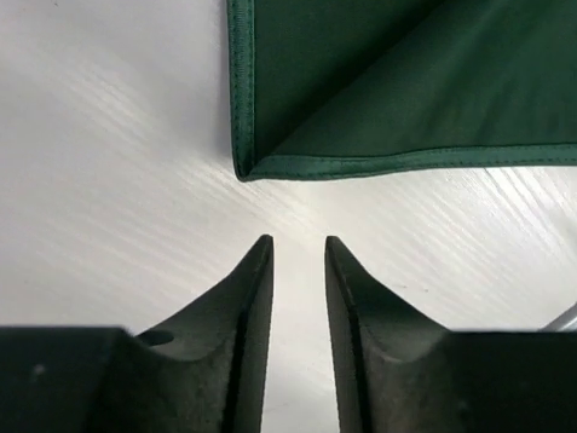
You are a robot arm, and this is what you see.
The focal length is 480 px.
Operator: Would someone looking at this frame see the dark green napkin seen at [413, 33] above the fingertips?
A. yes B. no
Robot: A.
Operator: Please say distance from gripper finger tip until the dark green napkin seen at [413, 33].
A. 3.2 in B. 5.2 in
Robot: A.
